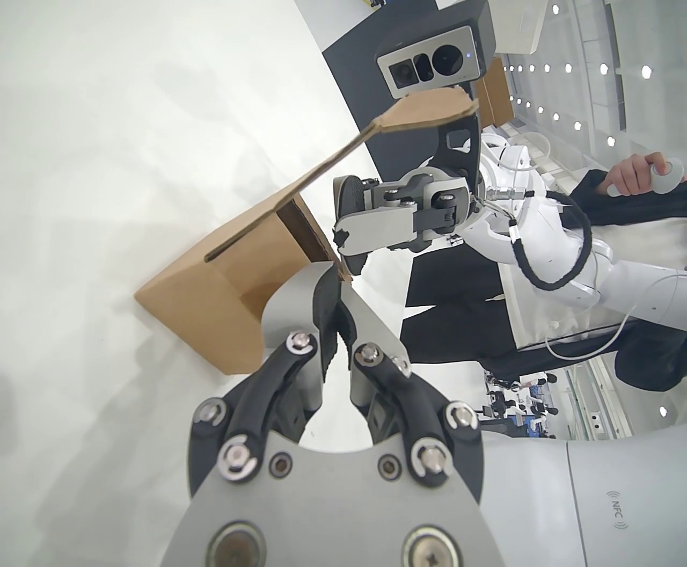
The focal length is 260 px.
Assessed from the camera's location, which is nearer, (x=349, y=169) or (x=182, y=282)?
(x=182, y=282)

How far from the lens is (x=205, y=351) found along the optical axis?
16.4cm

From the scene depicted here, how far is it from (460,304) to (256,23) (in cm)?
68.5

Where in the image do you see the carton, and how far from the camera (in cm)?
[214,290], 12.6 cm

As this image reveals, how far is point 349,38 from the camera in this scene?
0.83 meters

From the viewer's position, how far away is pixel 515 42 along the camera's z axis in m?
0.78

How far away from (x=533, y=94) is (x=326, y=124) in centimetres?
756.4

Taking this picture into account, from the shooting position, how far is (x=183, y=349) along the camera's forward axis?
16.2 cm

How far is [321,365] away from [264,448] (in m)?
0.04

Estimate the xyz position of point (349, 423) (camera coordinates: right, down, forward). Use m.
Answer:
(0.016, 0.152, 0.283)

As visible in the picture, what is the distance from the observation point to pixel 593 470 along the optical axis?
272mm

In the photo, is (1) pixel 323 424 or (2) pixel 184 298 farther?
(1) pixel 323 424

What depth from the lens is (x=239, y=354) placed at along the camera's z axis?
0.16 metres

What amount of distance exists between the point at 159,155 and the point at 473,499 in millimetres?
241

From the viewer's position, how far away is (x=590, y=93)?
4045mm

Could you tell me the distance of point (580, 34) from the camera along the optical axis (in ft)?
12.41

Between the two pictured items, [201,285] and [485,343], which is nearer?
[201,285]

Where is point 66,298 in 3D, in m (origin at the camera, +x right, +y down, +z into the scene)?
(-0.136, 0.006, 0.121)
